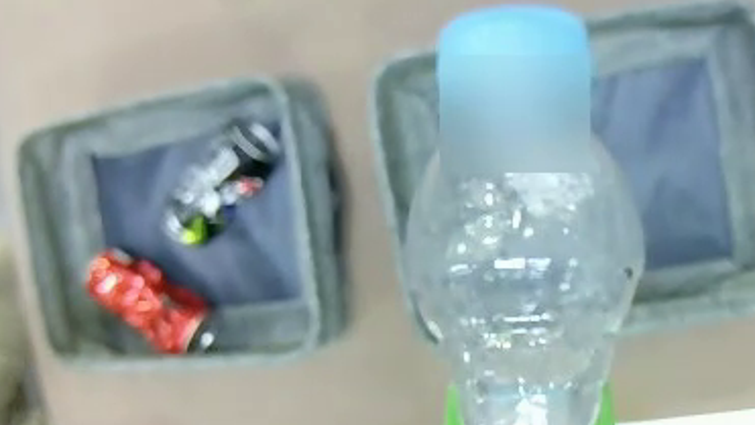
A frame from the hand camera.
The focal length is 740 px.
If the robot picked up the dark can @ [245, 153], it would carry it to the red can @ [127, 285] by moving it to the left in the frame.
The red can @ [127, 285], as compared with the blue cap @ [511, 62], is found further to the left in the image.
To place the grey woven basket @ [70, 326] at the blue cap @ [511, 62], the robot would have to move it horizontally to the right in the image.
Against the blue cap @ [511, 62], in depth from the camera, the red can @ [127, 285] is farther.
